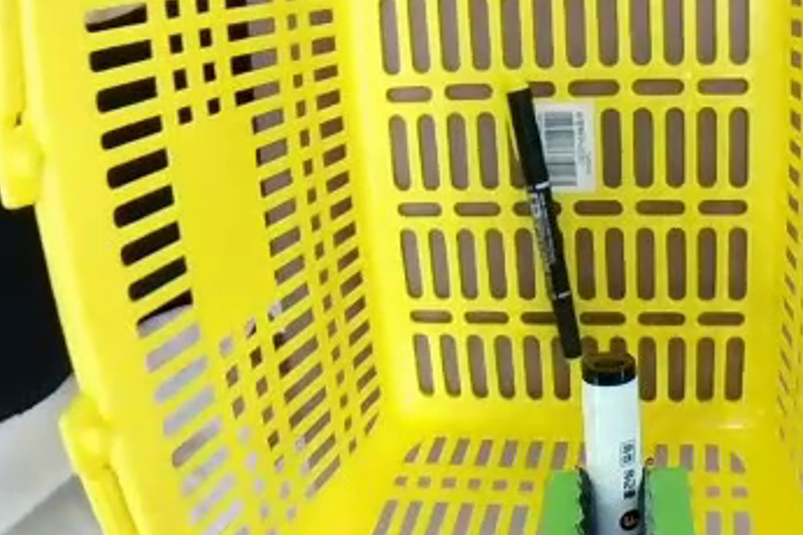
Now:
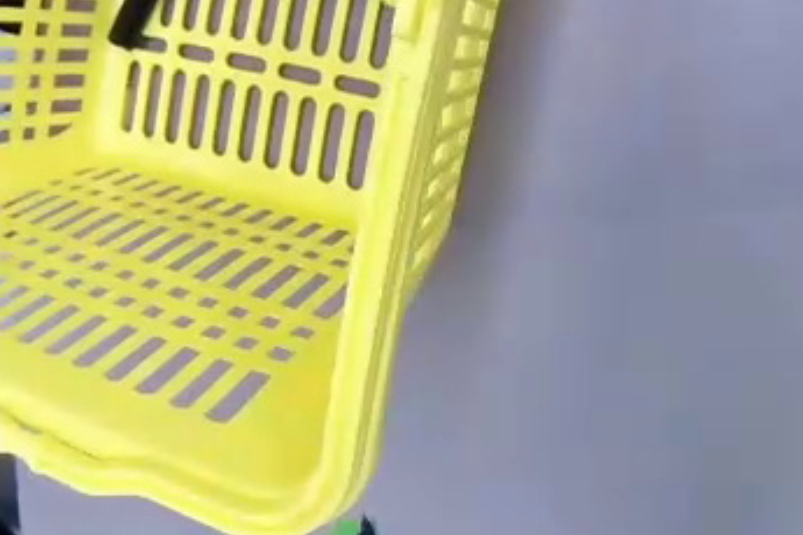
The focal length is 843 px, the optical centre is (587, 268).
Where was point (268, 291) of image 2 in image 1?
out of view
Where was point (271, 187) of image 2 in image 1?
hidden
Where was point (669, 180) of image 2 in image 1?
out of view
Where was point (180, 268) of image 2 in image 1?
out of view
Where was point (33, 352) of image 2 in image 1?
out of view
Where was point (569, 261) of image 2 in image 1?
out of view
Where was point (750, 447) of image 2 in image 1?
out of view
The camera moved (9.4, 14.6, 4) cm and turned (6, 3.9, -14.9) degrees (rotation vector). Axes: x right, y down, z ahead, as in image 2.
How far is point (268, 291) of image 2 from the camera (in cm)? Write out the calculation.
Match in image 1: out of view, so can't triangulate
Estimated depth ≈ 27.9 cm
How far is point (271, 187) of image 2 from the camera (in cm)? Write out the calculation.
Match in image 1: hidden, so can't triangulate
Estimated depth ≈ 35.7 cm
